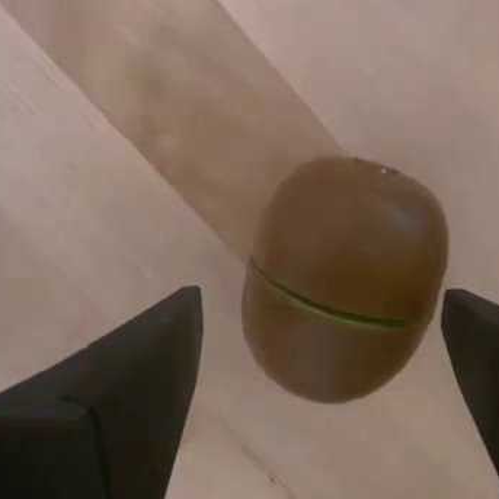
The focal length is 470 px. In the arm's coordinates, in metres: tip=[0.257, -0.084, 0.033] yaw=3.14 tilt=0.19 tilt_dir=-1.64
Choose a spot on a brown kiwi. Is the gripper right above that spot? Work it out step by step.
Brown kiwi: at (348, 264)
Going straight down, the gripper lands at: (332, 315)
Gap right in the picture ~ 0.003 m
Gap up in the picture ~ 0.012 m
Picture right, in the arm's axes = (cos(yaw), sin(yaw)) = (cos(3.14), sin(3.14)) = (-1.000, 0.002)
Picture up, in the arm's axes = (-sin(yaw), cos(yaw)) = (-0.002, -1.000)
Move = gap right * picture right + gap up * picture up = 0.003 * (-1.000, 0.002) + 0.012 * (-0.002, -1.000) = (-0.003, -0.012) m
New position = tip + move = (0.257, -0.084) + (-0.003, -0.012) = (0.254, -0.096) m
Distance to move = sqrt((-0.003)**2 + (-0.012)**2) = 0.012 m
Lined up (within 0.02 m)? 0.012 < 0.02, so yes
